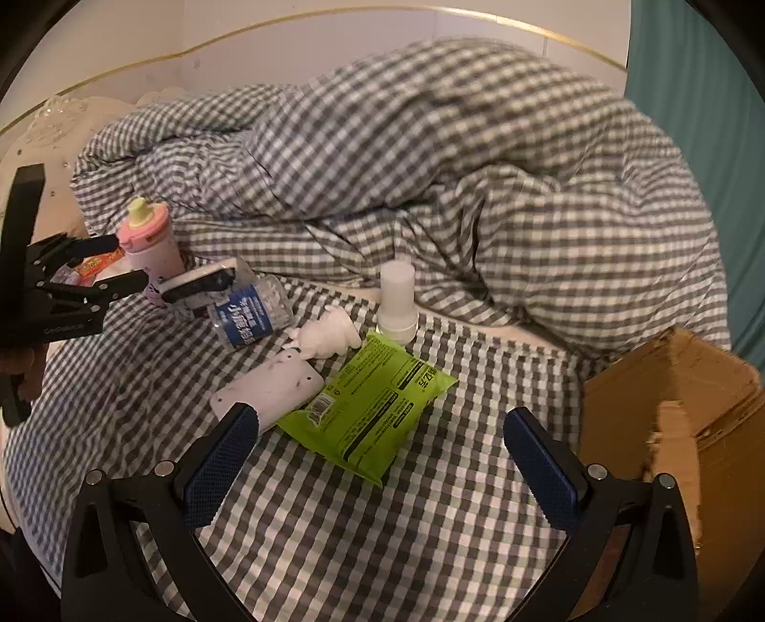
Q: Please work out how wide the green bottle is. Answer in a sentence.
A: I don't see any green bottle in this image.
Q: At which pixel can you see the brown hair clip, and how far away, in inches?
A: There isn't a brown hair clip in this view.
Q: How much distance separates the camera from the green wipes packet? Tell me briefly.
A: Estimated at 9.6 in.
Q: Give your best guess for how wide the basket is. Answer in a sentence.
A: I can't see the basket here.
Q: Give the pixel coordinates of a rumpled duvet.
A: (431, 168)
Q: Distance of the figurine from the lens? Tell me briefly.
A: 11.7 in.
